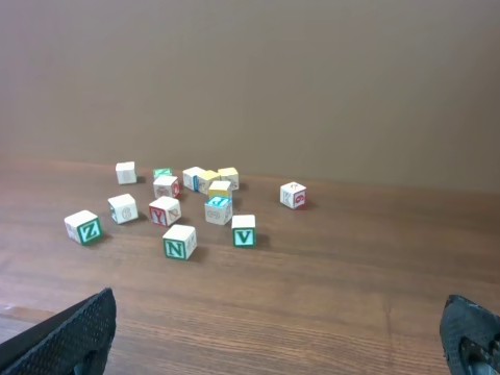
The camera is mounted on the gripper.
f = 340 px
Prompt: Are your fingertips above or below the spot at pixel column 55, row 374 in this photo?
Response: above

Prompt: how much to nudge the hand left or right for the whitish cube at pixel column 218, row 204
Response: left by 3.5 inches

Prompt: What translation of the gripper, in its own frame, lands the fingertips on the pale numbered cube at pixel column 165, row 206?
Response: left by 6.4 inches, then down by 6.0 inches, then forward by 13.7 inches

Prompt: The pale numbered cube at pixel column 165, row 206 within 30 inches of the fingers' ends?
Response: yes

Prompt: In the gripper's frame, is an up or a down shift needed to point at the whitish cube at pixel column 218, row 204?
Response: down

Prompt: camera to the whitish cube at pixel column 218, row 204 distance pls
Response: 19.0 inches

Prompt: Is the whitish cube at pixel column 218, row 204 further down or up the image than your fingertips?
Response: up

